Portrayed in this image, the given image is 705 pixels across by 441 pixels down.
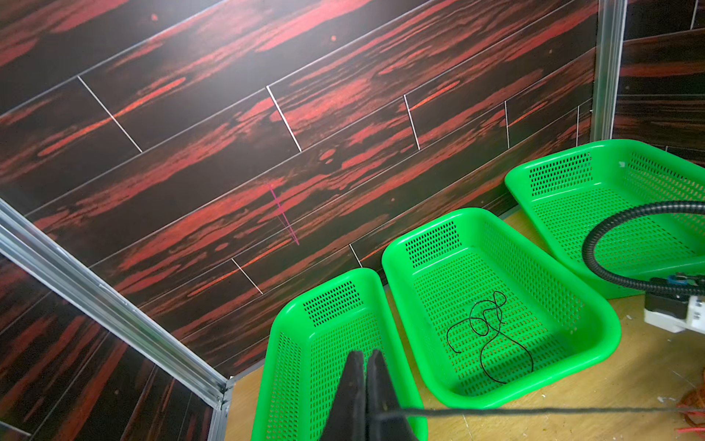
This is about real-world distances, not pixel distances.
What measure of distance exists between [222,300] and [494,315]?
0.572 meters

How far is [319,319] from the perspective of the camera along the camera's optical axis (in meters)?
0.612

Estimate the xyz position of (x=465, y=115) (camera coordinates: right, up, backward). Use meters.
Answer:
(0.222, 0.224, -0.543)

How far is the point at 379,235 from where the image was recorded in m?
0.603

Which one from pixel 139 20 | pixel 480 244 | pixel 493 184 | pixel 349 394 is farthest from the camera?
pixel 493 184

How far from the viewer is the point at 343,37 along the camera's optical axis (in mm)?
418

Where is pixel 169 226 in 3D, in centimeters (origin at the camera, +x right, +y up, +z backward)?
(-36.3, -0.4, -46.0)

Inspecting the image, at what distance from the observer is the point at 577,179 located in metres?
0.618

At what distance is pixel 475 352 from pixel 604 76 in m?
0.695

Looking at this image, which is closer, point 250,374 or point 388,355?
point 388,355

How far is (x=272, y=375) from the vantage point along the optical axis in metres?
0.468

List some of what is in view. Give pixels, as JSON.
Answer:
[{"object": "curled black cable", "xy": [492, 324]}, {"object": "thin black cable", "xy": [534, 411]}]

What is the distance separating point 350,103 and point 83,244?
0.533m

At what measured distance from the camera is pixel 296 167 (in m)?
0.480

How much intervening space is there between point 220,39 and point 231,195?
0.232m

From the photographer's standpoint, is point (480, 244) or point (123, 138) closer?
point (123, 138)

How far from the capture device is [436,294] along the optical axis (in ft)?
1.832

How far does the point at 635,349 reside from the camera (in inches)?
14.09
